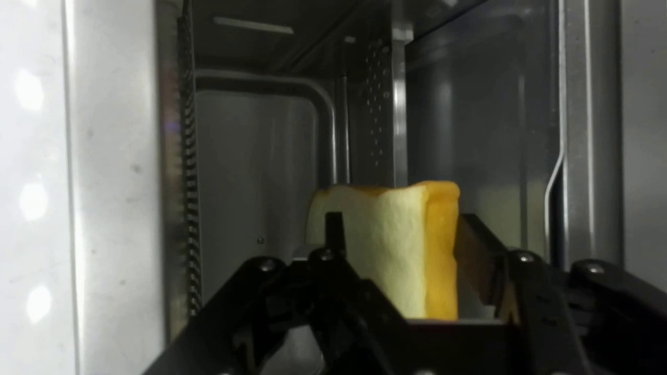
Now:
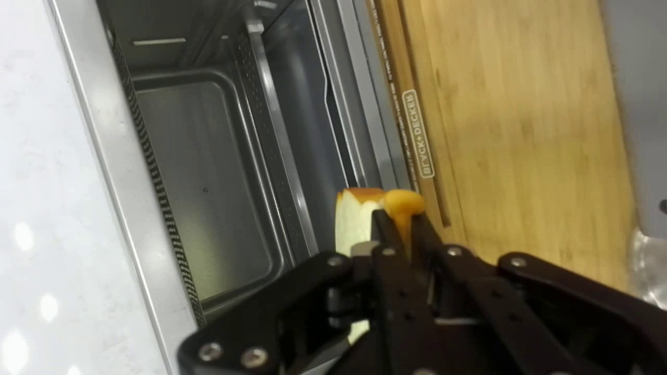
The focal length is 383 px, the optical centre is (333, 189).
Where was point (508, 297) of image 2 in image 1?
on the gripper
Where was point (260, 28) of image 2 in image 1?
[409, 36]
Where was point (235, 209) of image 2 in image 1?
hidden
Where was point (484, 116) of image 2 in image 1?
out of view
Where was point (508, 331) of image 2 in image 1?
on the gripper
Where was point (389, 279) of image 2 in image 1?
on the gripper
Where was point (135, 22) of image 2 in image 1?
out of view
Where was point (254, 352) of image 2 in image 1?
on the gripper
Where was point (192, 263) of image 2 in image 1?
hidden
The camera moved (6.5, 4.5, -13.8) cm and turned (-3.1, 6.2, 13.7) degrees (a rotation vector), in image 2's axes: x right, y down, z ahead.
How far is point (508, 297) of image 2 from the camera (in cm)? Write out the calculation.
Same point in image 1: it moves with the camera, so can't triangulate
Estimated depth ~ 9.6 cm
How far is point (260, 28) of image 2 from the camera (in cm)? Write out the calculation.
Same point in image 1: (409, 36)
Lens distortion: small
Corrected for the turn = (409, 36) rotated by (3.1, -6.2, -13.7) degrees = (327, 4)
Parallax in x = 327 - 260 = 67 px
Pixels from centre = 327 - 333 = -6 px
Depth = (focal length * move right - pixels from centre * move ahead) / parallax = (383 * 6.5 - (-6) * (-13.8)) / 67 = (2489.5 - 82.8) / 67 = 2406.7 / 67 = 35.9 cm
